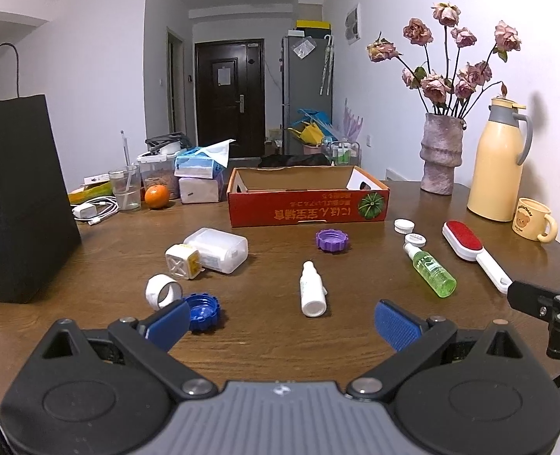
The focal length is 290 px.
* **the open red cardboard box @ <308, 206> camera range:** 56.6 cm
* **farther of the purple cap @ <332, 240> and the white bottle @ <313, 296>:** the purple cap
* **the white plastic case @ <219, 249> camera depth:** 41.6 cm
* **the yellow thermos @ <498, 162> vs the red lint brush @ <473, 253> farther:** the yellow thermos
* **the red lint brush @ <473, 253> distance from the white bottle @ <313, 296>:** 30.7 cm
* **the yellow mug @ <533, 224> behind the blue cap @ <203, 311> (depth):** 15.9 cm
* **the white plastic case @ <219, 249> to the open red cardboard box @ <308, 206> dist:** 22.0 cm
